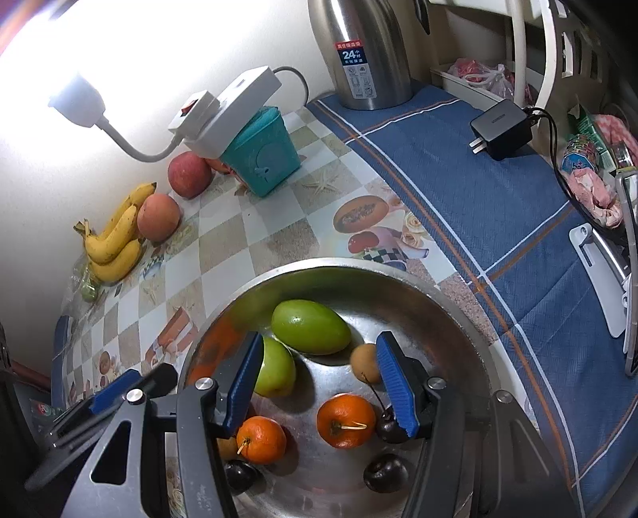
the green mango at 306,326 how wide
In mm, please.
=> approximately 34 millimetres
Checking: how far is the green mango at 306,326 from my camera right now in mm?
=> approximately 154 millimetres
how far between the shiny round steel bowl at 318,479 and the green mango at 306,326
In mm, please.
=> approximately 118 millimetres
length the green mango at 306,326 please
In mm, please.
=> approximately 56 millimetres
